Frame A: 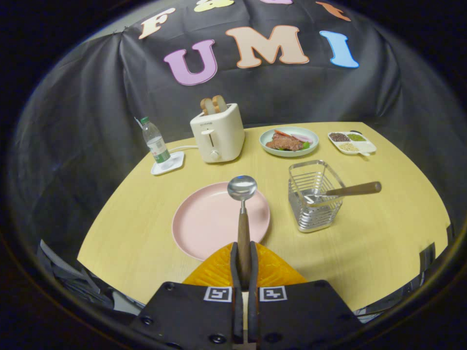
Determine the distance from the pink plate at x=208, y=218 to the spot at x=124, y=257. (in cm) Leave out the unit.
25.3
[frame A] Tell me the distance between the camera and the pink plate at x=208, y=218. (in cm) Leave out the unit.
33.0
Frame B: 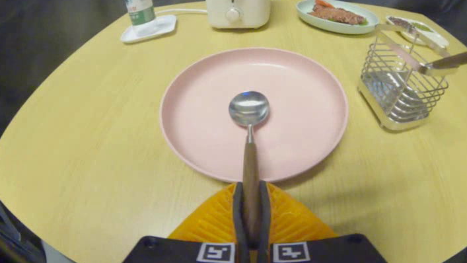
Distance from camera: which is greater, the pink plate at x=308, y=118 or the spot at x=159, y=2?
spot at x=159, y=2
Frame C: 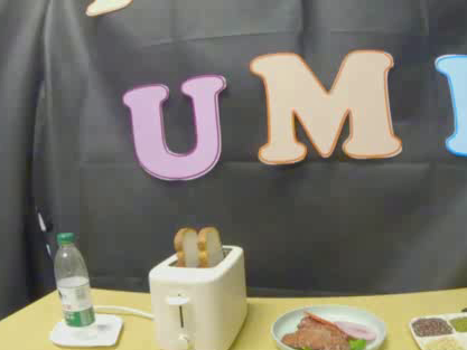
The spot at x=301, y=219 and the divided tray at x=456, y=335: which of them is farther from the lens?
spot at x=301, y=219
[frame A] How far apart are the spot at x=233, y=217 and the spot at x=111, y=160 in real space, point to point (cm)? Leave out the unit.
90.2
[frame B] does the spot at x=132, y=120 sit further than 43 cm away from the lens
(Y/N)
N
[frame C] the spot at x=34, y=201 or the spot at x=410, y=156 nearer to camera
spot at x=410, y=156
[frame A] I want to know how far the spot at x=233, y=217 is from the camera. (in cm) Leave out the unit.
32.1
